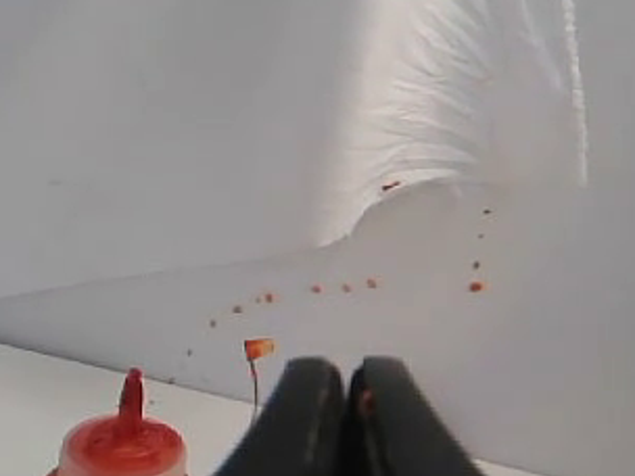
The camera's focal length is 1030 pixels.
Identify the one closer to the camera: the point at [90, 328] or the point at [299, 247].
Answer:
the point at [299, 247]
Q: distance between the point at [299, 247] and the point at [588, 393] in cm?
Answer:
approx. 24.7cm
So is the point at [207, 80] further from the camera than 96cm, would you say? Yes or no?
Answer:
no
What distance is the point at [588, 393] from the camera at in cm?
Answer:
approx. 78.4cm
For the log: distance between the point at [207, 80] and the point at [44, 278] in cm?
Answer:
approx. 23.2cm
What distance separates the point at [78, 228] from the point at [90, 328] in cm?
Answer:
approx. 8.9cm
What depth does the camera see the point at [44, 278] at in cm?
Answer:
approx. 85.3cm
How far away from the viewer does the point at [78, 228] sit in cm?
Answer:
approx. 82.9cm
